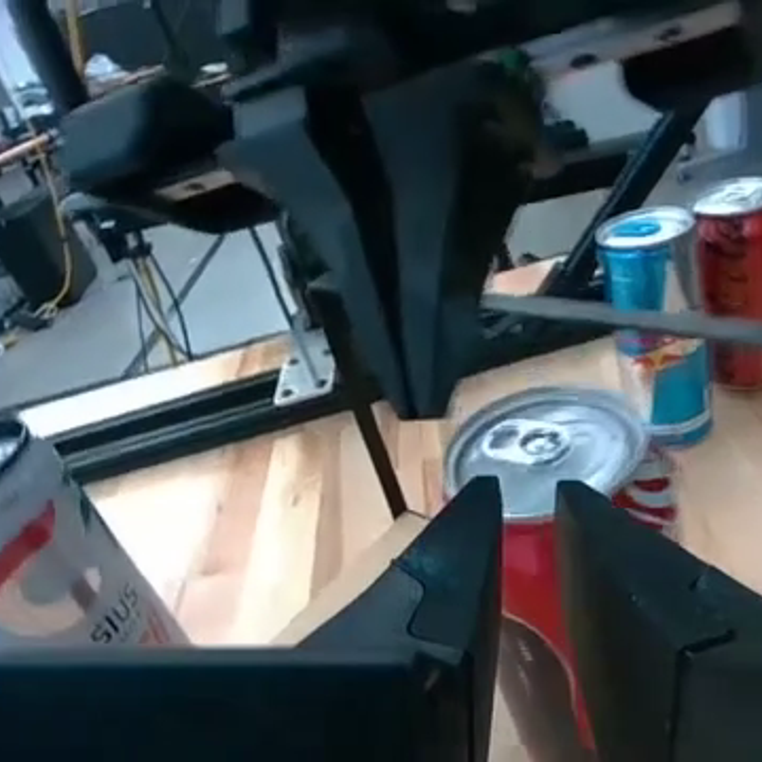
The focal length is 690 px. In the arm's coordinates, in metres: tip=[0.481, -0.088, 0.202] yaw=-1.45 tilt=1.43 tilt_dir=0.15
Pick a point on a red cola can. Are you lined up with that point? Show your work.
Red cola can: pixel (551, 434)
Spot straight below the gripper: below the picture
Error right in the picture ≈ 0.006 m
Error up in the picture ≈ 0.067 m
Picture right, in the arm's axes = (cos(yaw), sin(yaw)) = (cos(-1.45), sin(-1.45)) = (0.121, -0.993)
Picture up, in the arm's axes = (-sin(yaw), cos(yaw)) = (0.993, 0.121)
Move = error right × picture right + error up × picture up = 0.006 × (0.121, -0.993) + 0.067 × (0.993, 0.121) = (0.067, 0.002) m
Target = tip + move = (0.481, -0.088) + (0.067, 0.002) = (0.548, -0.086) m
Distance to move = √(0.067² + 0.002²) = 0.067 m
Lined up (within 0.02 m)? 0.067 ≥ 0.02, so no
